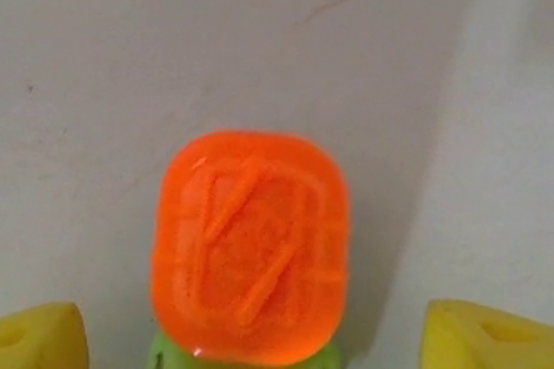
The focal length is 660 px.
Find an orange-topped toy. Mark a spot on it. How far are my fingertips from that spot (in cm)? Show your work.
Where the fingertips would meet: at (252, 335), depth ≈ 9.4 cm
Orange-topped toy: at (249, 259), depth ≈ 8.0 cm
Forward = object depth - fingertip depth = 8.0 - 9.4 = -1.4 cm
Right of the fingertips ≈ -0.1 cm
Down from the fingertips ≈ -1.4 cm
Straight-line distance = √(forward² + right² + down²) = √((-1.4)² + (-0.1)² + (-1.4)²) = 2.0 cm
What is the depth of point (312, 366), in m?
0.08
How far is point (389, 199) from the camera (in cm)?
11.5
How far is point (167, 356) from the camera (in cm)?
8.7
